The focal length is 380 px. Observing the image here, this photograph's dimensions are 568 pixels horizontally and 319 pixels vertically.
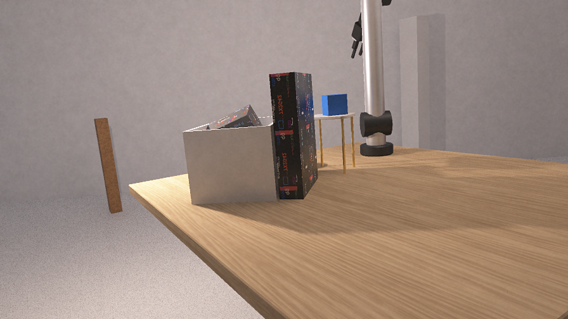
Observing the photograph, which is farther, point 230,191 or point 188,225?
point 230,191

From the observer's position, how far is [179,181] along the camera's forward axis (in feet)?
3.757

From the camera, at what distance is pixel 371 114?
1.280m

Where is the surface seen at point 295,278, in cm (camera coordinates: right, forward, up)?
(1.5, 50.1, -15.6)

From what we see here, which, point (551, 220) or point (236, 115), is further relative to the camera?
point (236, 115)

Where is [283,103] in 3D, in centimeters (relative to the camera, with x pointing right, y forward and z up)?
(-0.2, 82.4, 12.1)

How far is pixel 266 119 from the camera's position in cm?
112.6

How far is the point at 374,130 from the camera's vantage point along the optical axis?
4.188ft

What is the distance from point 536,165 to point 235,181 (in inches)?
30.57

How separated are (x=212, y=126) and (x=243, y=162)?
18.7 cm

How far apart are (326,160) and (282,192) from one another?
45.2cm

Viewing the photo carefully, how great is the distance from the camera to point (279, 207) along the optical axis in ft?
2.663

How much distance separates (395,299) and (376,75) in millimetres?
943

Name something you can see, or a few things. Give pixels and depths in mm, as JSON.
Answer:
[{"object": "block", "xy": [335, 104], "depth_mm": 1069}, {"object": "box", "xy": [293, 133], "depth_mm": 831}]

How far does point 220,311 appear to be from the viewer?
5.272 ft

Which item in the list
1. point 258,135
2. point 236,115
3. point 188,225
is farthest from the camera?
point 236,115

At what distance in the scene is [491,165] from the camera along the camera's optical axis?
1029mm

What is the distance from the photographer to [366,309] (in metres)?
0.420
